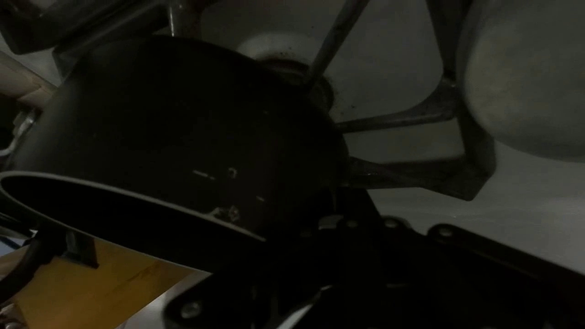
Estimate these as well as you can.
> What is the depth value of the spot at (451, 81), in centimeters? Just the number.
18.6
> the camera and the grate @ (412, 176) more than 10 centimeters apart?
Yep.
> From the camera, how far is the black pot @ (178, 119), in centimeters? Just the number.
12.3
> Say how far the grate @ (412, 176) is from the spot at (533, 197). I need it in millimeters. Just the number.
99
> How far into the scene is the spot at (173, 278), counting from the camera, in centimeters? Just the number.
47.9
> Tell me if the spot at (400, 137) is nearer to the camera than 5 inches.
Nope.
